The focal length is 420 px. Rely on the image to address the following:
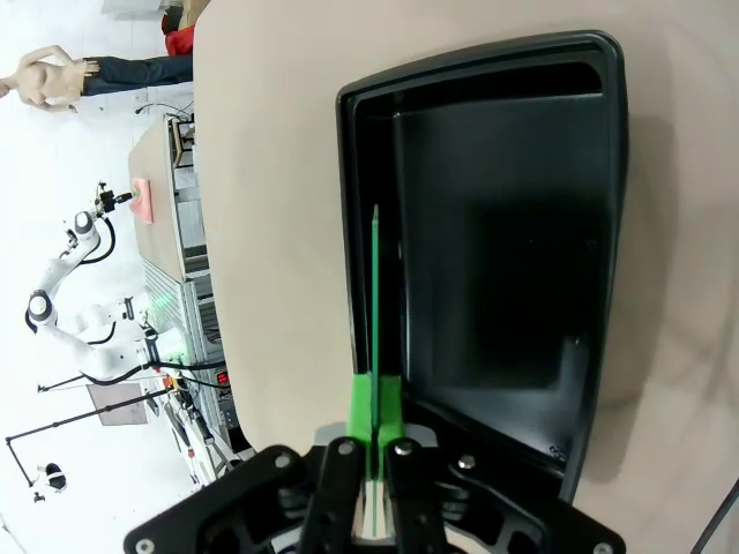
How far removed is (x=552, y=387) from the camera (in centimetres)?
16.4

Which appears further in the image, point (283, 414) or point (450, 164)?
point (283, 414)

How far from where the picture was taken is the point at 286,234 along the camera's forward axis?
323 mm

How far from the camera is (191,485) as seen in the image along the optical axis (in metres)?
2.846

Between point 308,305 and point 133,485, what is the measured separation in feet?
10.535

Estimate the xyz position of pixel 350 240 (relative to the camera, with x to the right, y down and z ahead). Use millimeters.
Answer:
(-9, -24, 208)

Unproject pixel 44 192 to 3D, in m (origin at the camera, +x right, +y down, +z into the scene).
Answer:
(-2.239, -0.661, 2.164)

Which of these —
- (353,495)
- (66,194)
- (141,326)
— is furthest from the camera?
(66,194)

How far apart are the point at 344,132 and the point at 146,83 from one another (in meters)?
2.666

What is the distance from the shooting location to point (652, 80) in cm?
10.4

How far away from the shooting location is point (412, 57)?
0.184m

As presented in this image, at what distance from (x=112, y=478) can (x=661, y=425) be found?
11.062 ft

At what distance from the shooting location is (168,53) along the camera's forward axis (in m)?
2.282

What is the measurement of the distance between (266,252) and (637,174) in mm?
305

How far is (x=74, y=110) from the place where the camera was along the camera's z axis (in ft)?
7.032

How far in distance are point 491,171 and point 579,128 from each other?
4.5 centimetres

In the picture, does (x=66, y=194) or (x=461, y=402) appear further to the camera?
(x=66, y=194)

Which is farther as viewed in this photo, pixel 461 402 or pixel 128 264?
pixel 128 264

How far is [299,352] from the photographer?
352 mm

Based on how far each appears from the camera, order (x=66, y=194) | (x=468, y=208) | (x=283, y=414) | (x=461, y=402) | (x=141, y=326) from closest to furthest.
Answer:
(x=468, y=208) → (x=461, y=402) → (x=283, y=414) → (x=141, y=326) → (x=66, y=194)

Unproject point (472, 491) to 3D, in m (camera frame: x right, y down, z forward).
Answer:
(0.026, 0.051, 0.093)

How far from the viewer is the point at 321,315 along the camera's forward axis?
0.307 m

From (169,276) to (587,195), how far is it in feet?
5.276
